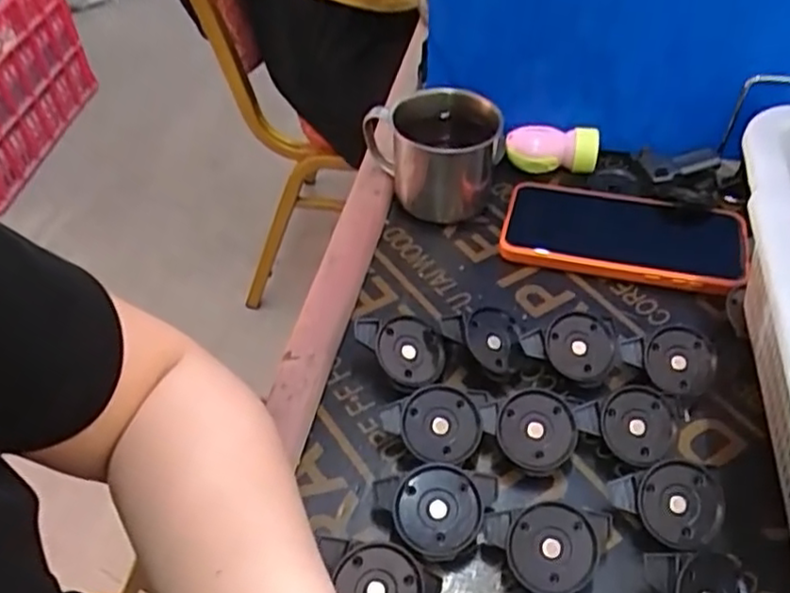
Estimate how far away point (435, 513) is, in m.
0.31
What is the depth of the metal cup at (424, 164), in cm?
47.6
